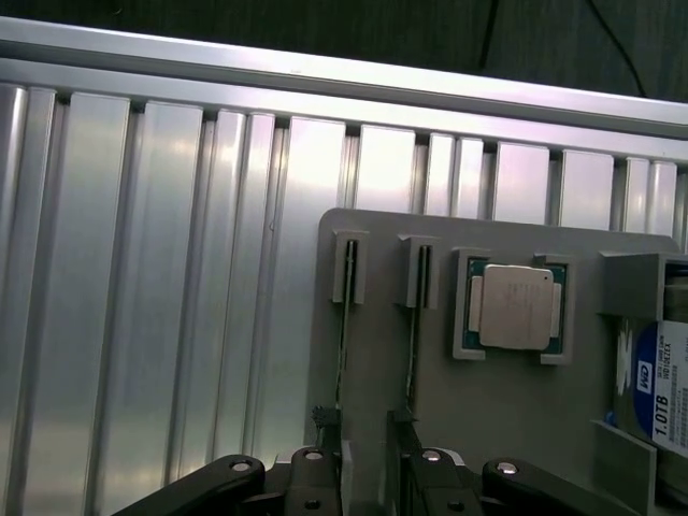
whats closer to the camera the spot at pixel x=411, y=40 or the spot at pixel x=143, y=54 the spot at pixel x=143, y=54
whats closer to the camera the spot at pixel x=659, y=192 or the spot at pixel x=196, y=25 the spot at pixel x=659, y=192
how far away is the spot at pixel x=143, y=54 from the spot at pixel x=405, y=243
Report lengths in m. 0.176 m
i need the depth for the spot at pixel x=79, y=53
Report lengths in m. 0.227 m
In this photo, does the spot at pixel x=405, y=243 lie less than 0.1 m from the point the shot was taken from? no
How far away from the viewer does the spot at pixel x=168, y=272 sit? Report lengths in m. 0.227 m
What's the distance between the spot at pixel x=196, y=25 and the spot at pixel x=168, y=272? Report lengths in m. 1.085 m
